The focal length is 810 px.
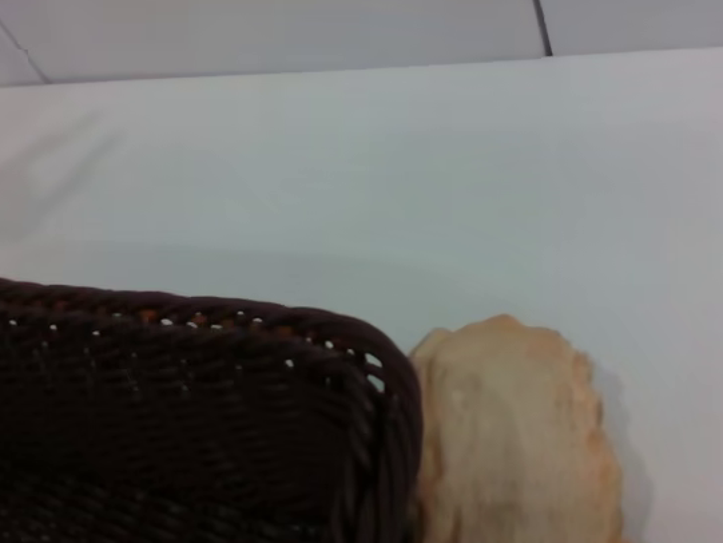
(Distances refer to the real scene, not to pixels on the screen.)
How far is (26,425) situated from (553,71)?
11.81 inches

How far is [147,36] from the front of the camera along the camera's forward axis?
0.539m

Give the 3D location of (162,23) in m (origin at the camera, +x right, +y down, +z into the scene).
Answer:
(-0.126, -0.157, 0.521)

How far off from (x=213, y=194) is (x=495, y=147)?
162 mm

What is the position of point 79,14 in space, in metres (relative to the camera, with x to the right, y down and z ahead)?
(-0.185, -0.169, 0.545)

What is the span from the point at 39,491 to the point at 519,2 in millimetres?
317

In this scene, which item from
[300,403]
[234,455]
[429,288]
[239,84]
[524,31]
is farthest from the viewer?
[239,84]

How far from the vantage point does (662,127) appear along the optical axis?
0.365 meters

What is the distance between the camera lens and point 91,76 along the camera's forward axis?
23.59 inches

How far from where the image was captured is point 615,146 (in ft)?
1.207

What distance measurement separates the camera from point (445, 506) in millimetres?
235

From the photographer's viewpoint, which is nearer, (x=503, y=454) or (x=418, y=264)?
(x=503, y=454)

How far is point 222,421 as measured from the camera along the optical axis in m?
0.266

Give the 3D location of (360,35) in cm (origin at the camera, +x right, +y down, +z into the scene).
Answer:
(-0.1, -13.4, 46.5)

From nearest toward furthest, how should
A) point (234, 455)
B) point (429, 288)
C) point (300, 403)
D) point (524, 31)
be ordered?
point (300, 403) < point (234, 455) < point (429, 288) < point (524, 31)

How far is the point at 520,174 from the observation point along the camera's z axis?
0.378 meters

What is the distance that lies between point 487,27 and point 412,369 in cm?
27.6

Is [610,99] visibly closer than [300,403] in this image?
No

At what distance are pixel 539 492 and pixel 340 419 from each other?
61 mm

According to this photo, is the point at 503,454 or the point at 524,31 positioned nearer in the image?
the point at 503,454

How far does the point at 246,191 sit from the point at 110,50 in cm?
19.1

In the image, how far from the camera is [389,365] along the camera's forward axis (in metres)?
0.205

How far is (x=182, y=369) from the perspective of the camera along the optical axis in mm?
256
